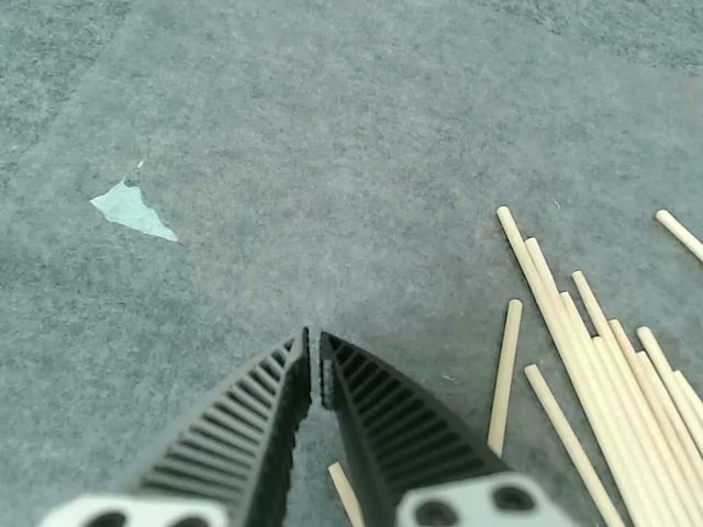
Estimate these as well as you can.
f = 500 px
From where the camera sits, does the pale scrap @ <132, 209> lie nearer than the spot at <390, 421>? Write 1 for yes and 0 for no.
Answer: 0
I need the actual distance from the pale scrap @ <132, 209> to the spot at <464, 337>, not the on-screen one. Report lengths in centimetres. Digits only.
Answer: 12.6
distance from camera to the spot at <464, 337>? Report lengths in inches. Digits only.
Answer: 7.2
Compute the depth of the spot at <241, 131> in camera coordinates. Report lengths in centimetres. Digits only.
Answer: 18.9
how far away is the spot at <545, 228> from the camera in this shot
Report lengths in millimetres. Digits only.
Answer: 200
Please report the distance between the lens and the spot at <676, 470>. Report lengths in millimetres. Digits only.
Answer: 177
